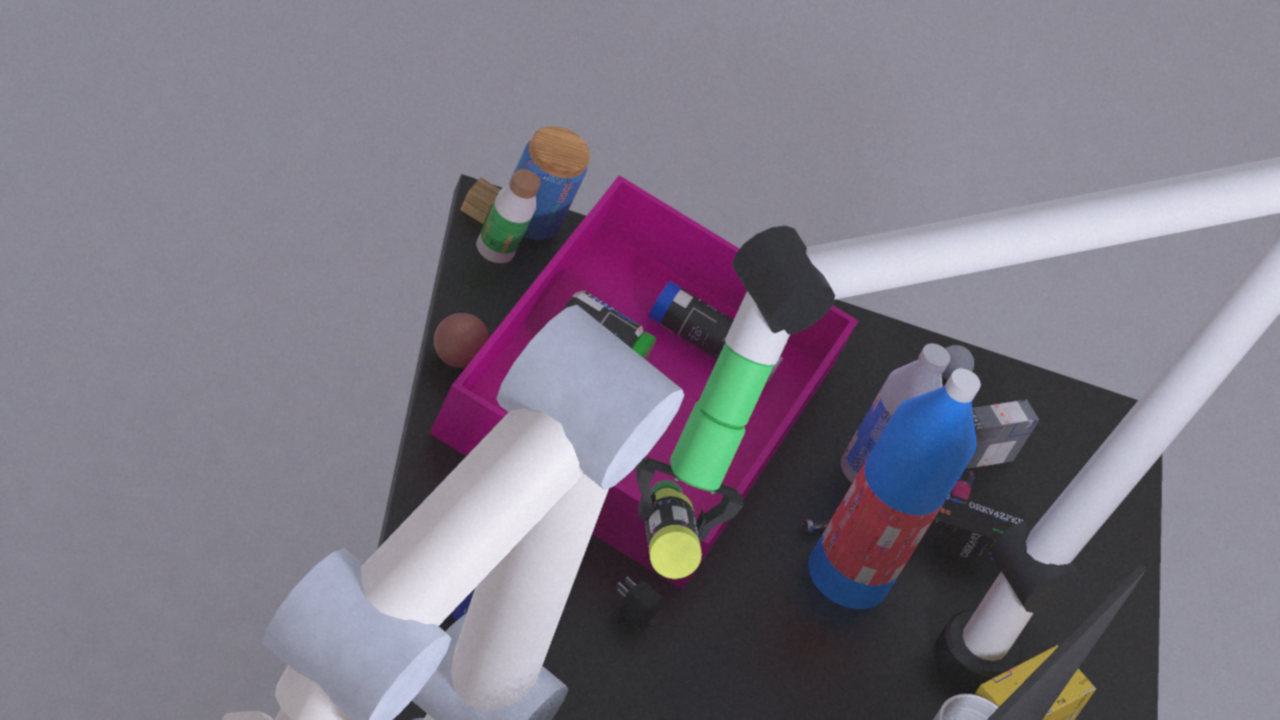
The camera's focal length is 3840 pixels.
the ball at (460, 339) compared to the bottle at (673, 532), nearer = The bottle.
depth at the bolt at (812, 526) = 3.95 meters.
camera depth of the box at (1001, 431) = 4.07 meters.
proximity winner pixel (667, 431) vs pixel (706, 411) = Pixel (706, 411).
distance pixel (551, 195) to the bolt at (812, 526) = 0.45 meters.
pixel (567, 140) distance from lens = 4.06 meters.
